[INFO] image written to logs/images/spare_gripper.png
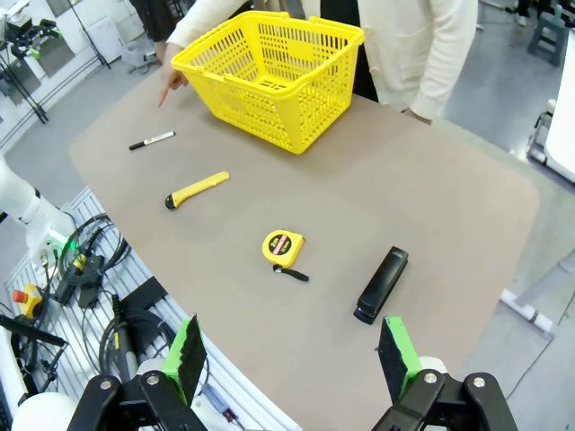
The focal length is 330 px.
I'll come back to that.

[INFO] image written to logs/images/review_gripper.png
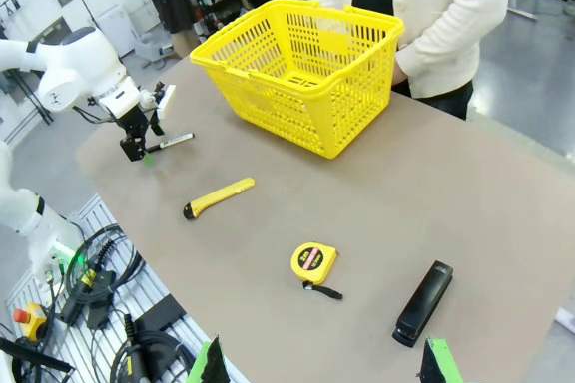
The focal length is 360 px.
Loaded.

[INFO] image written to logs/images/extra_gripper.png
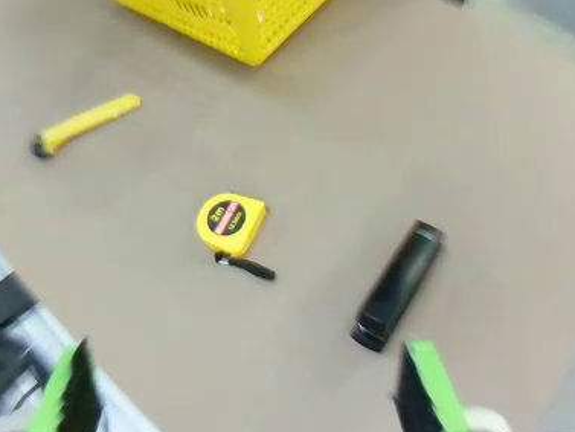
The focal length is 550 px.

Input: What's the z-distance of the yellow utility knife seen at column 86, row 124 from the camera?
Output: ~65cm
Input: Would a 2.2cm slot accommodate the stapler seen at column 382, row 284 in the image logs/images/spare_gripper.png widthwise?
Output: No
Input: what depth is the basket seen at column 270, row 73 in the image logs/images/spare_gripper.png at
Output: ~79cm
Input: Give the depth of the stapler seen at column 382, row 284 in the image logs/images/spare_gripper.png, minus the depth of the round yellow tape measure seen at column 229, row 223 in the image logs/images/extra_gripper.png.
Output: -9cm
